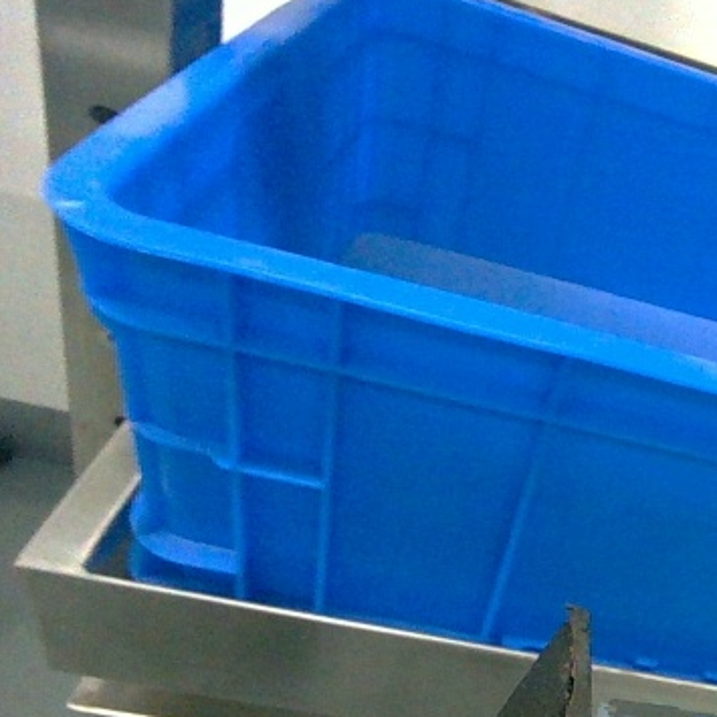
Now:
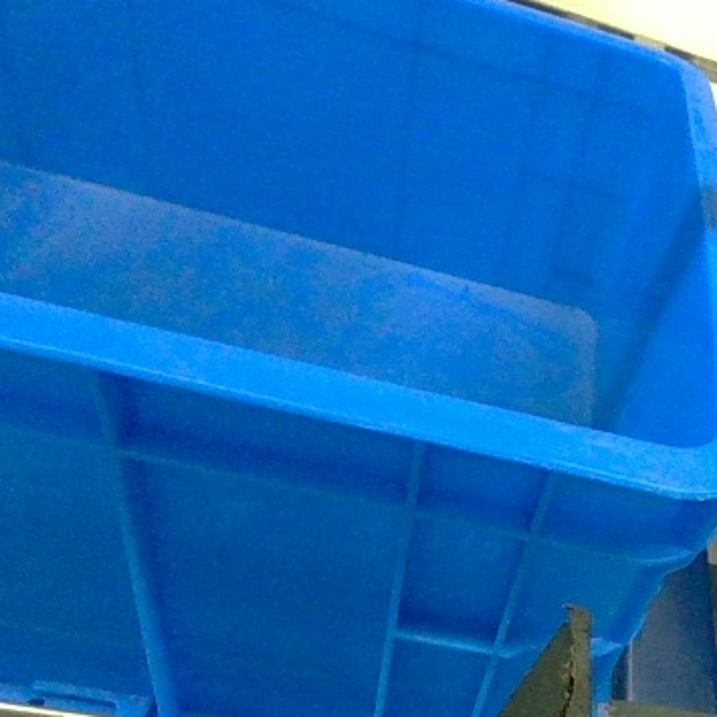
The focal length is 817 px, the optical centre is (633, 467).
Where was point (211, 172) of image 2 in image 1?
[603, 258]
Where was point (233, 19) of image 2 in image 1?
[668, 144]
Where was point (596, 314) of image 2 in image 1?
out of view
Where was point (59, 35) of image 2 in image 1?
[522, 156]
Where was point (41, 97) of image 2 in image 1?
[486, 201]
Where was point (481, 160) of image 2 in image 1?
out of view
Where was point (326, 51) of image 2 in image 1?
out of view
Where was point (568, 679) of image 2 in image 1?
on the gripper
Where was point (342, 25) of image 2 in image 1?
out of view
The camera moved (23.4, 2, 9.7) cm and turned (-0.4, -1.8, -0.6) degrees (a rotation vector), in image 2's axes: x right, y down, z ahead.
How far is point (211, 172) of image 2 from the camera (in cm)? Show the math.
Match in image 1: (603, 258)
Lens distortion: small
Corrected for the turn = (603, 258) rotated by (0.4, 1.8, 0.6) degrees = (631, 252)
Parallax in x = 631 - 211 = 420 px
Pixels from centre = 631 - 633 = -2 px
Depth = (focal length * move right - pixels from centre * move ahead) / parallax = (817 * 23.4 - (-2) * 9.7) / 420 = (19117.8 - (-19.4)) / 420 = 19137.2 / 420 = 45.6 cm
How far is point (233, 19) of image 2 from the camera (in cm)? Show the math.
Match in image 1: (668, 144)
Lens distortion: small
Corrected for the turn = (668, 144) rotated by (0.4, 1.8, 0.6) degrees = (697, 137)
Parallax in x = 697 - 233 = 464 px
Pixels from centre = 697 - 633 = 64 px
Depth = (focal length * move right - pixels from centre * move ahead) / parallax = (817 * 23.4 - 64 * 9.7) / 464 = (19117.8 - 620.8) / 464 = 18497 / 464 = 39.9 cm
